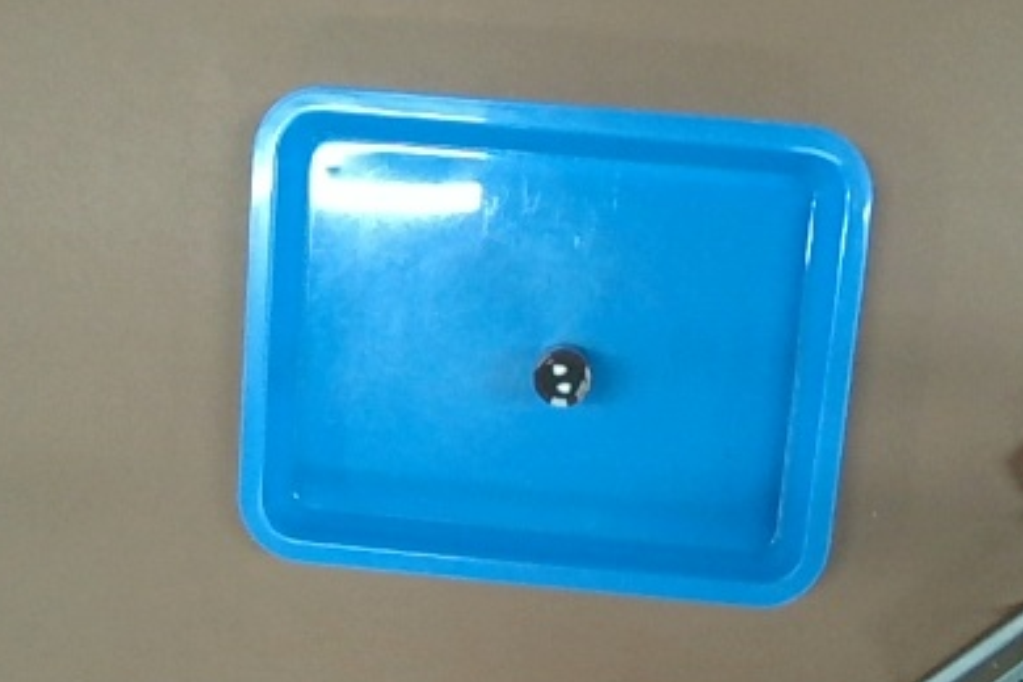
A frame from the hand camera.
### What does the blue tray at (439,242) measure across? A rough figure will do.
My estimate is 33 centimeters.

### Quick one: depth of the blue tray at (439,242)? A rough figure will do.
The depth is 58 centimeters.

